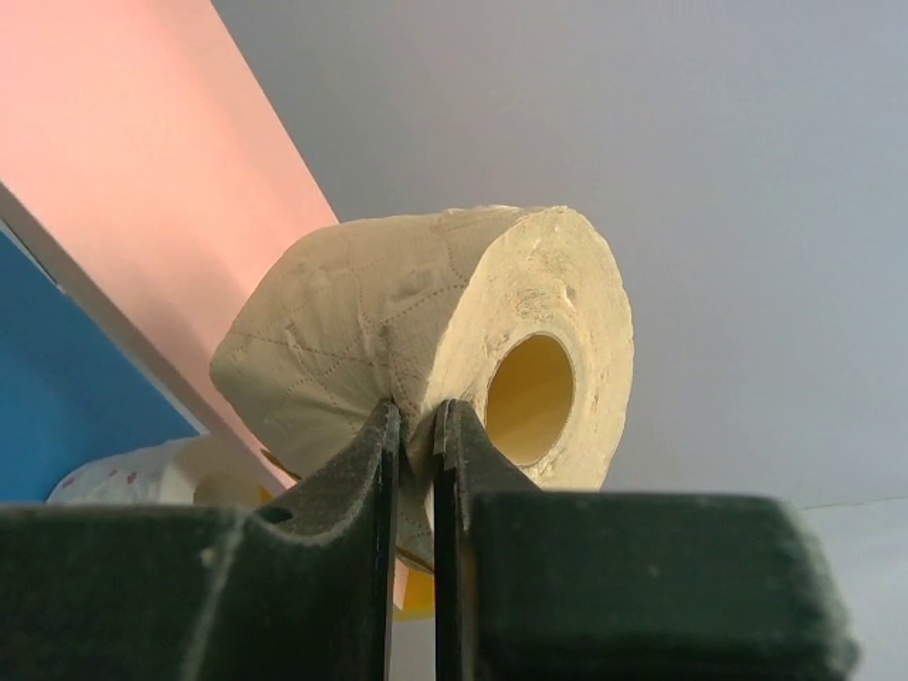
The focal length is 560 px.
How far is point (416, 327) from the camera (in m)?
0.135
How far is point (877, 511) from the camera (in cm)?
74.0
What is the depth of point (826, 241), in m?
0.536
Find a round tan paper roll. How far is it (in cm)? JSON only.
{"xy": [497, 308], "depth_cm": 14.8}
